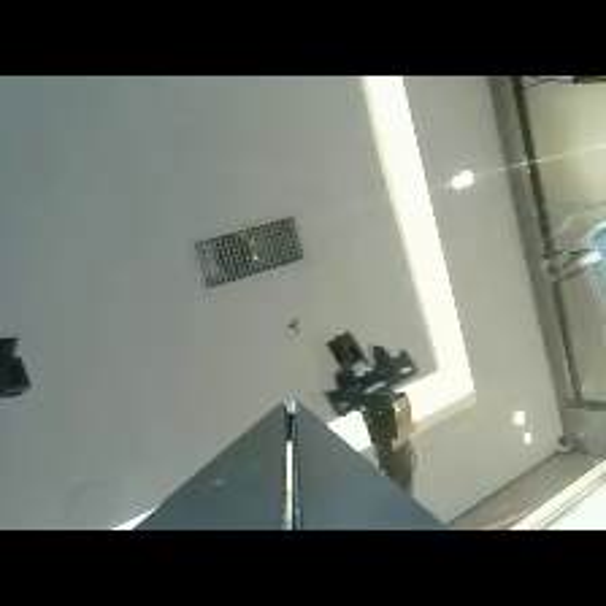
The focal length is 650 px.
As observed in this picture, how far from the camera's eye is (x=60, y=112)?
0.397 m

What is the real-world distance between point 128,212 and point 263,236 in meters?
0.098

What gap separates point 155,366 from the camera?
42.3cm

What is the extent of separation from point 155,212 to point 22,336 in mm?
114

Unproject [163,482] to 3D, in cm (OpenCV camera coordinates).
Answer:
(-7.8, 11.0, 42.5)

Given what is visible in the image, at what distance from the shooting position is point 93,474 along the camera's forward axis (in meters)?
0.400

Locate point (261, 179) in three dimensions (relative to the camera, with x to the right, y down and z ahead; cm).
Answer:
(-1.6, -9.6, 46.3)

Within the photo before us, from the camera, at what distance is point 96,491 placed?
400mm

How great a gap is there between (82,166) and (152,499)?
217 mm

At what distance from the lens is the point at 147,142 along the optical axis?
42.2 cm

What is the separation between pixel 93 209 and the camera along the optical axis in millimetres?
404

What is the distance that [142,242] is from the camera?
420mm

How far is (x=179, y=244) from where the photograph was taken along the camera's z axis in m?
0.432

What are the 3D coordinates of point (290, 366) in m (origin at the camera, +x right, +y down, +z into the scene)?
(0.005, 0.038, 0.473)

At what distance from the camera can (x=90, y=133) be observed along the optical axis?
1.328 ft

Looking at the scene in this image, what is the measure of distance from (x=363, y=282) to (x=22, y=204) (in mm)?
250

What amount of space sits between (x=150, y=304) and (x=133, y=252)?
1.36 inches

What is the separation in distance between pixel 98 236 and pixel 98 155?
2.01 inches
